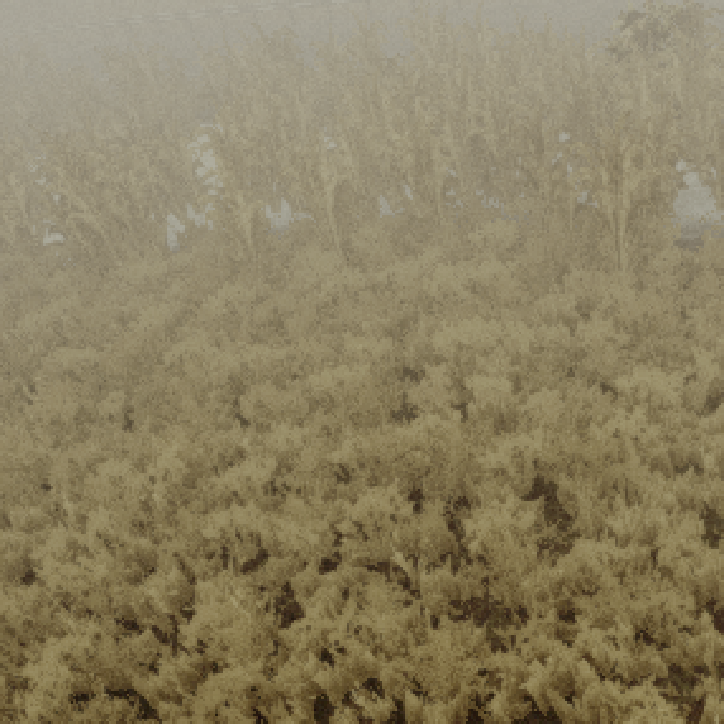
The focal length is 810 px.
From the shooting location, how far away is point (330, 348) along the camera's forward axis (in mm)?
10089

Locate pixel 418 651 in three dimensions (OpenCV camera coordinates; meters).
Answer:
(0.40, 2.03, 5.45)

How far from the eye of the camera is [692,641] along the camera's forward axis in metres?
4.91

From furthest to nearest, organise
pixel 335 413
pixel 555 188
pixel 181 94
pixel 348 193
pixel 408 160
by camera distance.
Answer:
pixel 181 94, pixel 348 193, pixel 408 160, pixel 555 188, pixel 335 413

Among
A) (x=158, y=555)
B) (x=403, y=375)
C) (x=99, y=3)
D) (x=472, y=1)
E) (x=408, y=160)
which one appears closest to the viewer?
(x=158, y=555)

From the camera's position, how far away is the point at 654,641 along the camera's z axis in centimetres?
530

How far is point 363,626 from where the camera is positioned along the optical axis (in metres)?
5.73

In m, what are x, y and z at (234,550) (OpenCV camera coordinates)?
(-1.10, 1.71, 7.34)

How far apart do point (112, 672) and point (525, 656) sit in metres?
3.22

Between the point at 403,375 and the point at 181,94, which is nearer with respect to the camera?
the point at 403,375

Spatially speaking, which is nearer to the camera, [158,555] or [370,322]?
[158,555]

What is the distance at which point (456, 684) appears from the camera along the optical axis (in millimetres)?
5220

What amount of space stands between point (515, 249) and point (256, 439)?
501 cm

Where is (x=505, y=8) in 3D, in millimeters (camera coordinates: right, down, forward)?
(4869, -11120, 27980)

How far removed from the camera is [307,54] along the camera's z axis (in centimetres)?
2783

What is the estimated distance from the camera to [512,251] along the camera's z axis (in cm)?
1110

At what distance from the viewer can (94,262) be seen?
1462 cm

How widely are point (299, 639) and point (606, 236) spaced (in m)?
6.31

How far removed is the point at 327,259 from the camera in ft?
38.5

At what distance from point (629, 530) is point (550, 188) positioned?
5.92 metres

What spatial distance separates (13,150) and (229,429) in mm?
11672

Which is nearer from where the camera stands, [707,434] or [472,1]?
[707,434]
